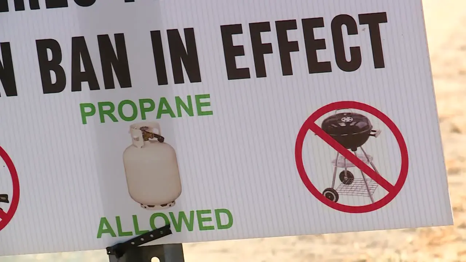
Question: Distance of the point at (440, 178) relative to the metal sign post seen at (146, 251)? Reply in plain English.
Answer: Straight-line distance, the metal sign post seen at (146, 251) to the point at (440, 178): 29.8 cm.

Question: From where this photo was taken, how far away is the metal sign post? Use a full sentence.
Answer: The distance from the camera to the metal sign post is 73.4 cm.

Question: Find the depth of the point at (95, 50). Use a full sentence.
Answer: Measured from the camera, the point at (95, 50) is 70.6 cm away.

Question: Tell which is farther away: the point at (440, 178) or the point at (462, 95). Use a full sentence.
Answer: When the point at (440, 178) and the point at (462, 95) are compared by camera distance, the farther is the point at (462, 95).

